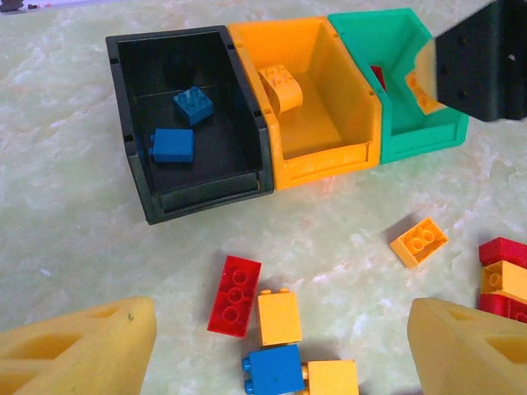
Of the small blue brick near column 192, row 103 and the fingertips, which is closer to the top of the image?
The small blue brick near column 192, row 103
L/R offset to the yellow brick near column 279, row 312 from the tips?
0.1 inches to the left
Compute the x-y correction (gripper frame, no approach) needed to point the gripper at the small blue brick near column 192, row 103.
4.0 inches to the left; 1.2 inches down
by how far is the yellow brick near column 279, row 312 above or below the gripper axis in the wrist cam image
6.0 inches down
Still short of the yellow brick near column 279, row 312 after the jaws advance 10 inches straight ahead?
No
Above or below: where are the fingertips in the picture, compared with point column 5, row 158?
Below
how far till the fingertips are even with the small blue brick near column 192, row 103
11.7 inches
